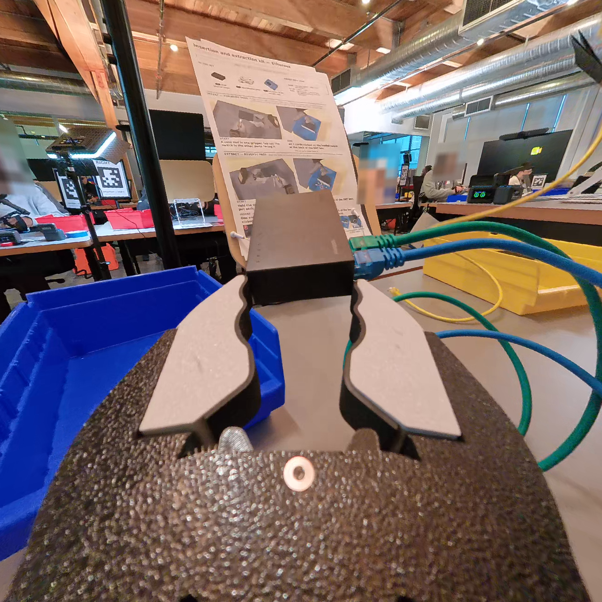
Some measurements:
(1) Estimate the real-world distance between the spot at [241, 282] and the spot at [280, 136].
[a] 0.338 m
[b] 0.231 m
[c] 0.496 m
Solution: c
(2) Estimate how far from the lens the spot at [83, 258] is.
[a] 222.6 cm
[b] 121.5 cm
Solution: a
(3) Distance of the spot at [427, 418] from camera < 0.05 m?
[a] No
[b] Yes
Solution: a
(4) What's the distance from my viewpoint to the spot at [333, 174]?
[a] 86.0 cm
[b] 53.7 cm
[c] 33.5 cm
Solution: b
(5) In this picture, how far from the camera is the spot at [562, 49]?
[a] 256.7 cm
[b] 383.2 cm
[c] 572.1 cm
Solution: b
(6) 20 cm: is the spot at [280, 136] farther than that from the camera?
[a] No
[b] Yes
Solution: b
